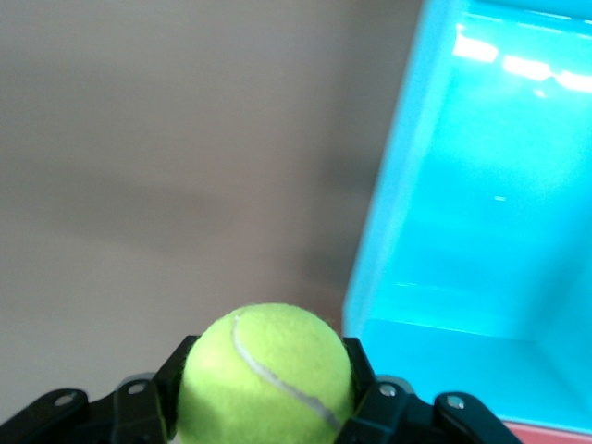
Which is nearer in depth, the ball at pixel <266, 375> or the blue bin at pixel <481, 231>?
The ball.
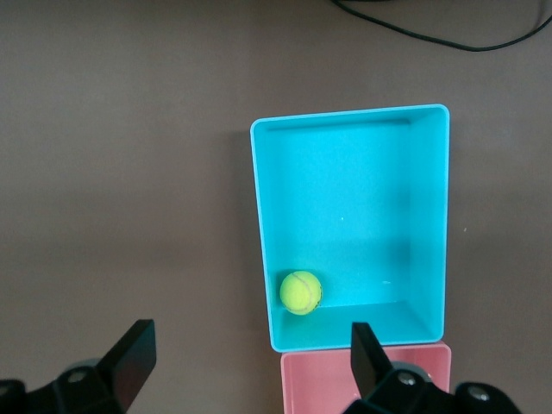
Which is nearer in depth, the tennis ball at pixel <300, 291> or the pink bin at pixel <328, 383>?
The tennis ball.
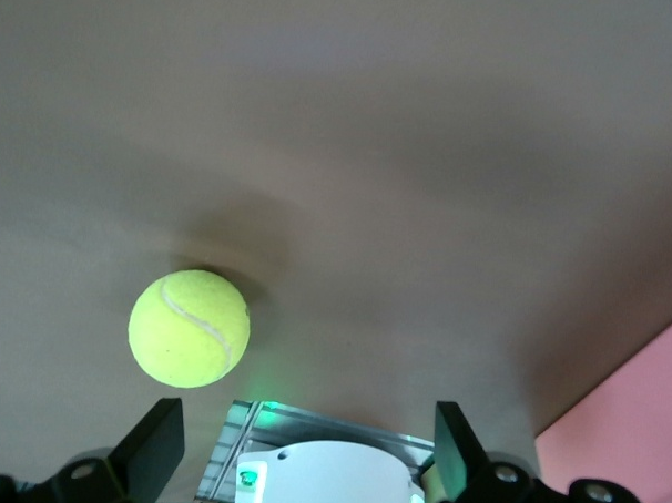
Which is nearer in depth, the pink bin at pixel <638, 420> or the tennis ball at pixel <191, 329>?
The tennis ball.
